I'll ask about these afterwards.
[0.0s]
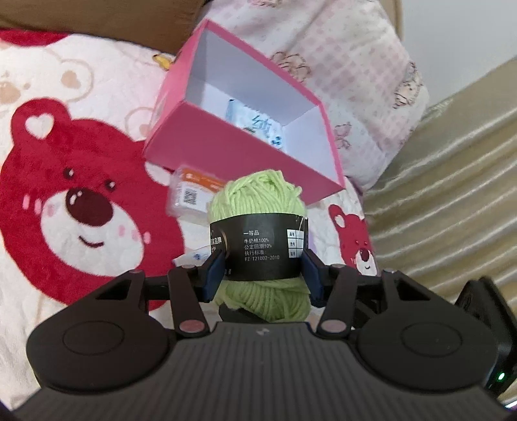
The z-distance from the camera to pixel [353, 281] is 8.7 cm.
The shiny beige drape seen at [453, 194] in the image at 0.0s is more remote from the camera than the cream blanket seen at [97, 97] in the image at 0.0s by 44.6 cm.
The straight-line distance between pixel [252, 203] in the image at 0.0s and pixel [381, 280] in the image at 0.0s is 9.0 cm.
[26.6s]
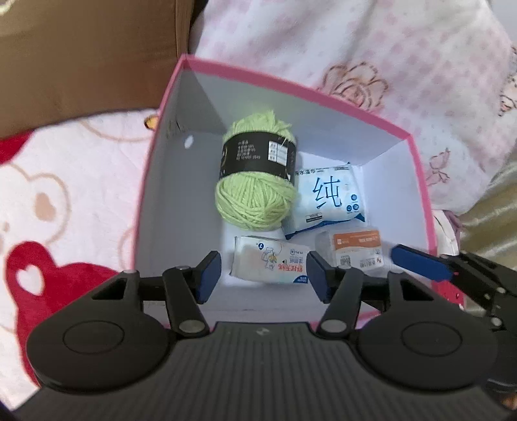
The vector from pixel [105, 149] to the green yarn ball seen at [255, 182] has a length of 17.3 cm.
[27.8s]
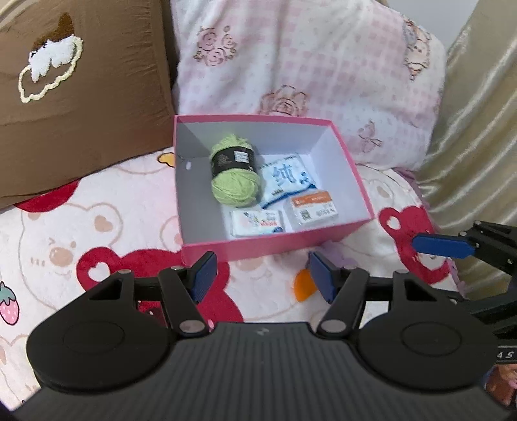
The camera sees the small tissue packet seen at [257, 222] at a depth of 38.5 cm.
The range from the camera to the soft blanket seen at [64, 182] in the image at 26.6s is 19.5 cm.
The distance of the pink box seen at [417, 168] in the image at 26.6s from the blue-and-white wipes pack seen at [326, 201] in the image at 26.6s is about 12.4 cm.
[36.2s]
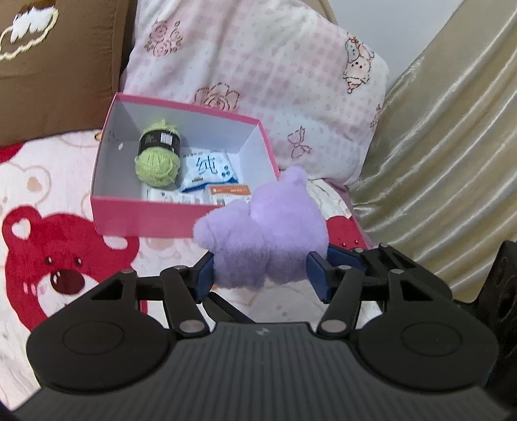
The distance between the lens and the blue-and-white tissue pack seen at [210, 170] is 44.7 cm.
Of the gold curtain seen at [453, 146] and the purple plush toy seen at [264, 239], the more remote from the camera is the gold curtain.
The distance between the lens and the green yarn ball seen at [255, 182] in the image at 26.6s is 20.2 cm.
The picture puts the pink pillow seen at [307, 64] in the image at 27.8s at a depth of 37.5 cm.
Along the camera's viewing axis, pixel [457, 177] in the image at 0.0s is 70.1 cm out.
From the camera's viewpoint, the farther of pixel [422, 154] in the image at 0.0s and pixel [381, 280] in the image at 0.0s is pixel [422, 154] in the image at 0.0s.
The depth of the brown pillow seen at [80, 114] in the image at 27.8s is 28.1 cm.
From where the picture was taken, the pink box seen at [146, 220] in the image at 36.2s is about 29.5 cm away.
